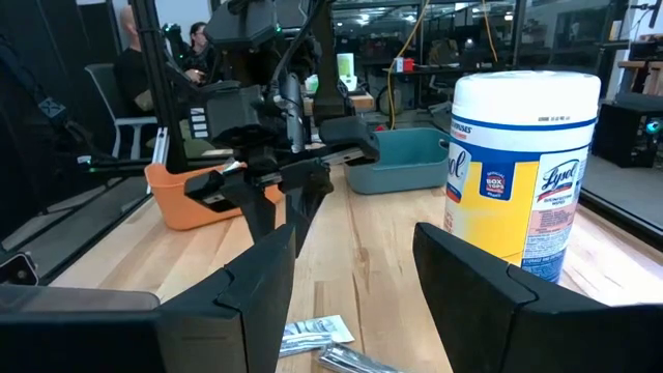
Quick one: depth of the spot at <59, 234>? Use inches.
90.9 in
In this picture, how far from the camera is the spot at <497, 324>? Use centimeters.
6.4 cm
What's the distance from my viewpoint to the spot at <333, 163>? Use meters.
0.303 m
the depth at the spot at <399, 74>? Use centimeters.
329.7 cm
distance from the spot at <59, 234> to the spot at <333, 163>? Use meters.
2.773 m
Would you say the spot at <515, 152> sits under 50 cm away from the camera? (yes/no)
yes
